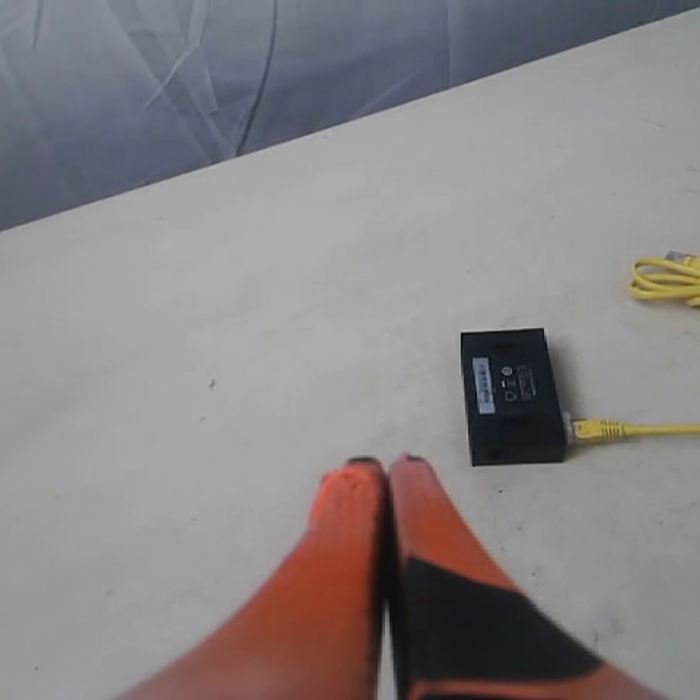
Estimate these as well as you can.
> How far across, left or right, is the white label @ x=480, y=363 from the jaws?
Right: 6.0cm.
> Tell me the along-axis distance from the gripper's tips to the white label @ x=480, y=363.
30.1cm.
